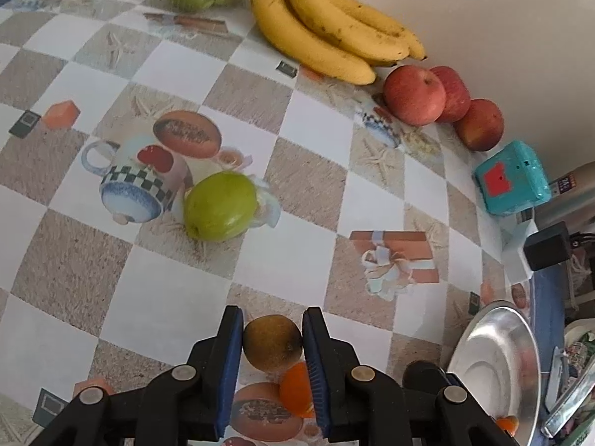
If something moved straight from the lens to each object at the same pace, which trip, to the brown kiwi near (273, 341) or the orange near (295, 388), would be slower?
the orange
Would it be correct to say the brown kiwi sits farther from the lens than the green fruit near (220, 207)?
no
